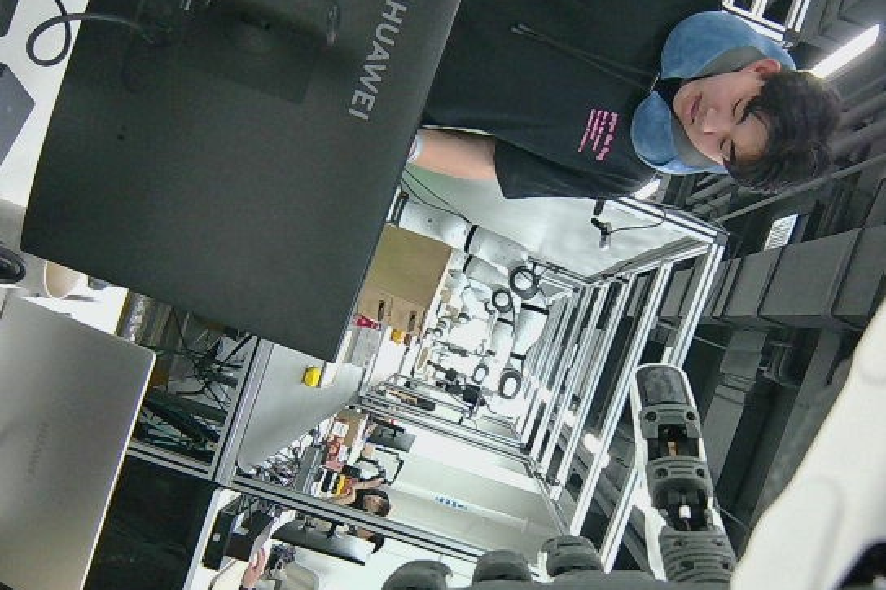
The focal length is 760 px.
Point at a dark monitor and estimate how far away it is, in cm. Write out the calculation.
Position in the image: (222, 162)
Endpoints: (67, 69), (398, 179)
Size in pixels = √((398 − 67)² + (179 − 69)²) = 349 px
Physical size ≈ 31.7 cm
Distance from the camera = focal length × physical size ÷ size in pixels = 760 × 31.7 ÷ 349 = 69.0 cm
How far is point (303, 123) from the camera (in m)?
0.67
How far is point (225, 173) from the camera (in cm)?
67.4
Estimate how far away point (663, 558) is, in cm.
20.2
